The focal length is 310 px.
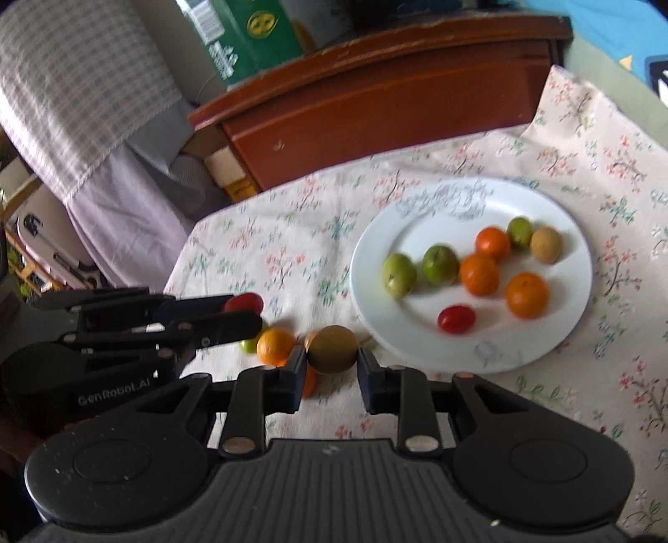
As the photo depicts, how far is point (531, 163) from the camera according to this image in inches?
10.81

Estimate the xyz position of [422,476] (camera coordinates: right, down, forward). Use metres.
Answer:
(0.017, 0.036, 0.047)

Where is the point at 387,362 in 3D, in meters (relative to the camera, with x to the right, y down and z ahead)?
(0.041, 0.058, 0.216)

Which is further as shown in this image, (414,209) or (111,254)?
(111,254)

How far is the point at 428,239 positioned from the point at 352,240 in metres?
0.080

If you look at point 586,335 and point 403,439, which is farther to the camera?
point 586,335

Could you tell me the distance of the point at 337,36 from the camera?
36.5 centimetres

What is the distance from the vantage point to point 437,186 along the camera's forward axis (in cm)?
29.3

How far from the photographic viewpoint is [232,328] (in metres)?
0.154

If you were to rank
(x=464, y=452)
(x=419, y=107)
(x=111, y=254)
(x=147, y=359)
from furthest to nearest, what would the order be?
(x=111, y=254) > (x=419, y=107) > (x=147, y=359) > (x=464, y=452)

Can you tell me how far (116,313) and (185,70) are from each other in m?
0.747

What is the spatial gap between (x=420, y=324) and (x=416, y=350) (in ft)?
0.077

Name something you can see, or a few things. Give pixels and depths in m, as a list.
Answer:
- brown-green fruit (332, 348): 0.139 m

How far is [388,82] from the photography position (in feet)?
0.964

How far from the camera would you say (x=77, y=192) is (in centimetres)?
46.3

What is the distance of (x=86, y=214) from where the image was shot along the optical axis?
0.502m

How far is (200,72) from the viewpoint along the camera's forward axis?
619 mm

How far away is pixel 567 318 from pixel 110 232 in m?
0.740
